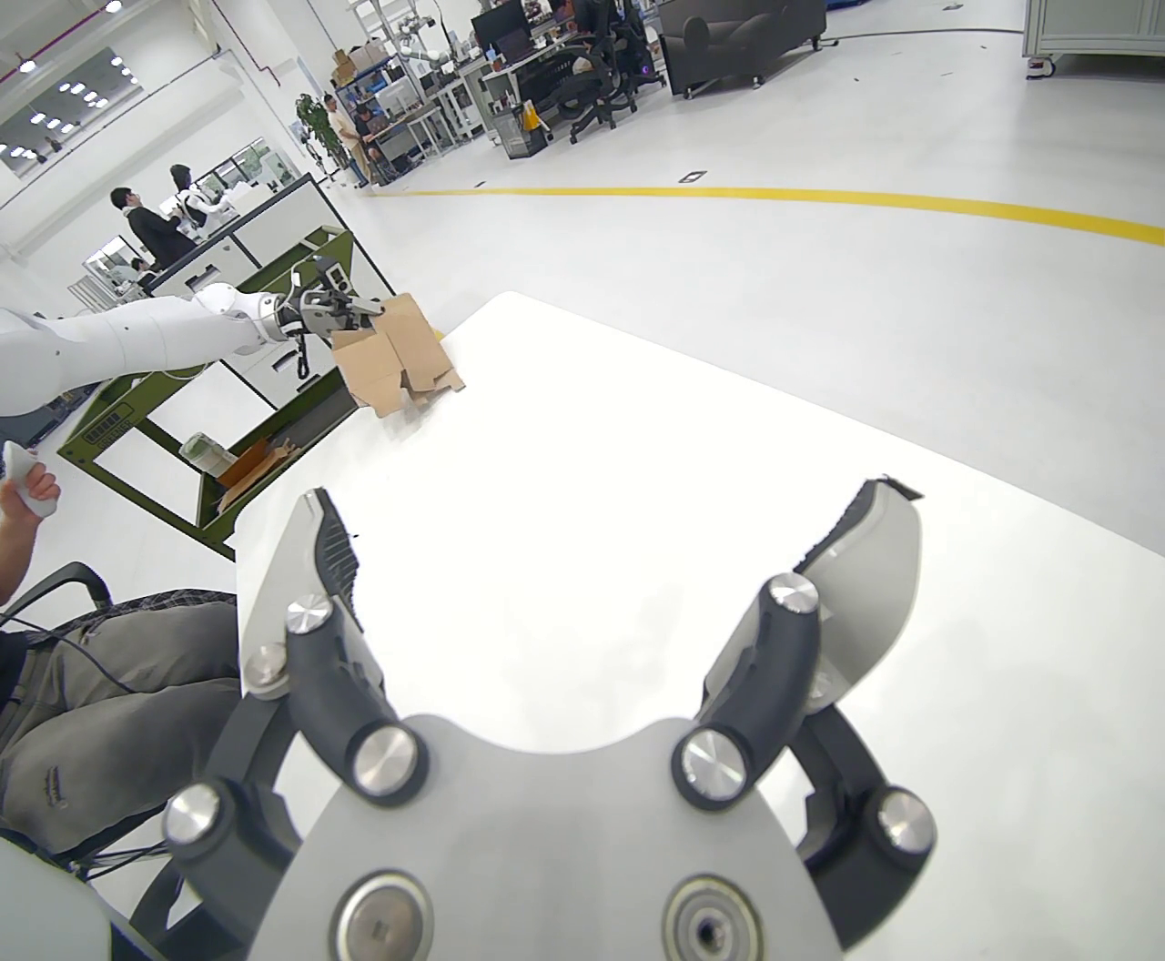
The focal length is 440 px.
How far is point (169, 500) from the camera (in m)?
2.060
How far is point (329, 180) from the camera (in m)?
4.765
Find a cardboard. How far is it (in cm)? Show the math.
Pixel: (390, 359)
Edges: (348, 385), (438, 337)
Span in pixels = sqrt((438 - 348)**2 + (385 - 337)**2) = 102 px
Real span ~ 14.7 cm
Distance = focal length * real span / span in pixels = 440 * 14.7 / 102 = 63.4 cm
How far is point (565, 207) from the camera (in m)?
2.444
